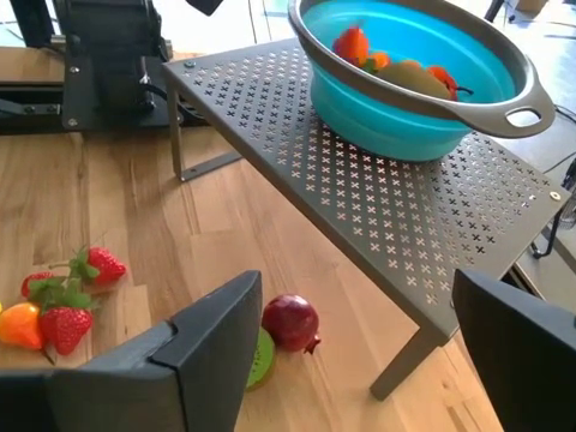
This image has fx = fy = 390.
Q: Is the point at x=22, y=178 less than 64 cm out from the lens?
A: yes
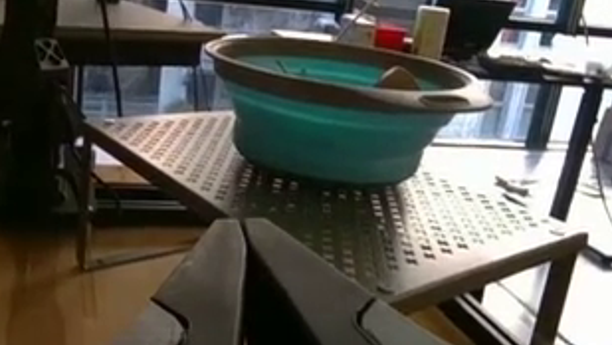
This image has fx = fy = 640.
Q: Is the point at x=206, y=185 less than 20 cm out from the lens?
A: no
